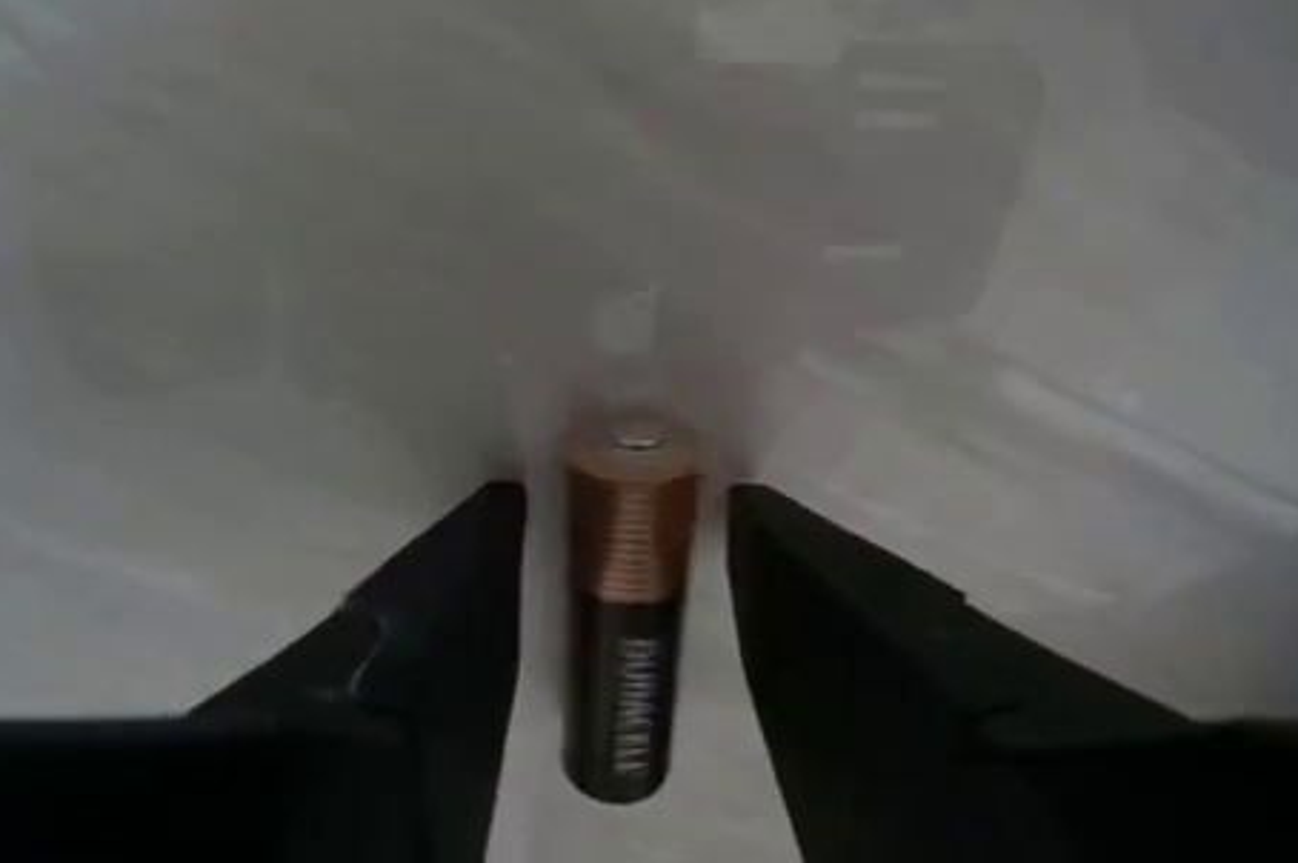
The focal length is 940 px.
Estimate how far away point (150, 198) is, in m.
0.088
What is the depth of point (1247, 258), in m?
0.096
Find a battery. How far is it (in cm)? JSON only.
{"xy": [627, 644], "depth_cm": 10.0}
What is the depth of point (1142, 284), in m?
0.097
